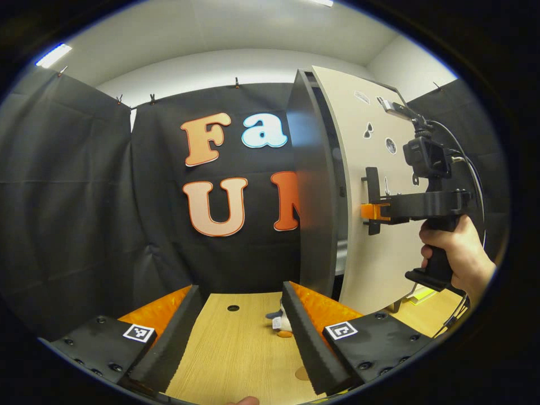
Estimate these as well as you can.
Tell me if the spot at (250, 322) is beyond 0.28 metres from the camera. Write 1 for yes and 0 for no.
1
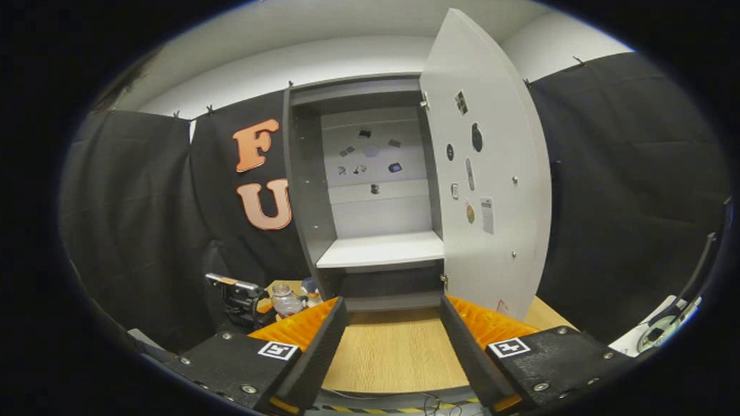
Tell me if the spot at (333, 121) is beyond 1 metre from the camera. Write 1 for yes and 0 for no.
0
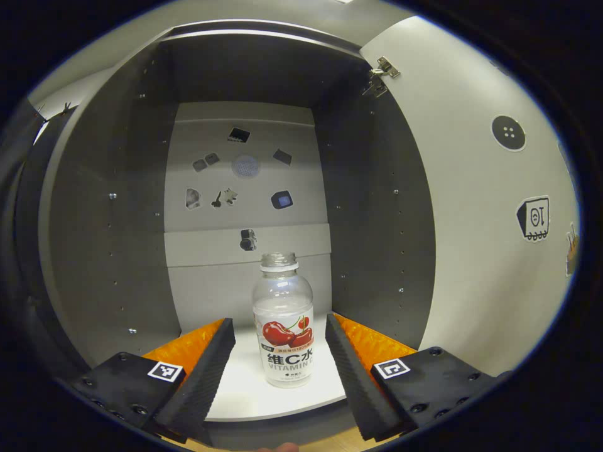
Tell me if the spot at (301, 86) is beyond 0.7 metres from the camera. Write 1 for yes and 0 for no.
0
